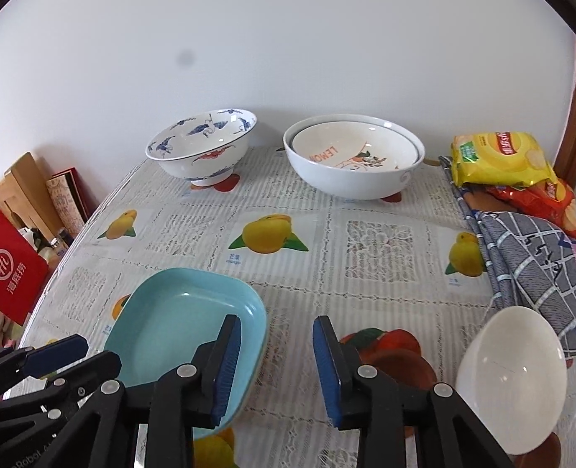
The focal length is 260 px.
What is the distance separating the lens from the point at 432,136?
1.315 feet

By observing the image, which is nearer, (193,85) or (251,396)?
(251,396)

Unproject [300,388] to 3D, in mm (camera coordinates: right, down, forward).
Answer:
(11, 124, 182)

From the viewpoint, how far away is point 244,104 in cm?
42.9

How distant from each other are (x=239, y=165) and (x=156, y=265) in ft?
0.76

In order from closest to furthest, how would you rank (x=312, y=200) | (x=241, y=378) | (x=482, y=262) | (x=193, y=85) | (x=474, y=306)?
(x=241, y=378) → (x=474, y=306) → (x=482, y=262) → (x=312, y=200) → (x=193, y=85)

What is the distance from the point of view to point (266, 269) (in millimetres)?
269

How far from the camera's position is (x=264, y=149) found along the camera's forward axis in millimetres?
464

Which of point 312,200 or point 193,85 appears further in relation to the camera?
point 193,85

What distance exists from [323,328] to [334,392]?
0.112 feet

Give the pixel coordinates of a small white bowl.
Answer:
[513, 374]

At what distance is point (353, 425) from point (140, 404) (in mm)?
66

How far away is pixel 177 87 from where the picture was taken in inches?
16.18

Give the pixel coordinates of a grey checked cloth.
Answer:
[536,265]

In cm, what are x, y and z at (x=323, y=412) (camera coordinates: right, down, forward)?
(2.9, 13.8, 16.6)

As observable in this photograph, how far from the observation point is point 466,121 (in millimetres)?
364

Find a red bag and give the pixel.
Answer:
(0,269)

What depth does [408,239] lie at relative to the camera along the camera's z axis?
278 millimetres

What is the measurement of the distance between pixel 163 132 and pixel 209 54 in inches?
6.57

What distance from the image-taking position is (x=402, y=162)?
340 mm
